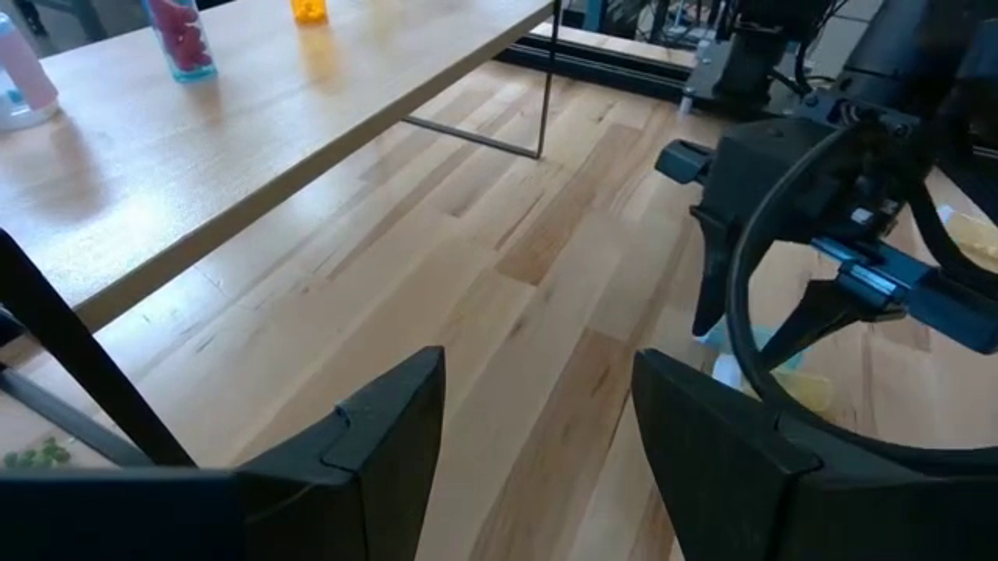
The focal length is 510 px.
tool tip to the pink bottle @ [28, 95]: 10 in
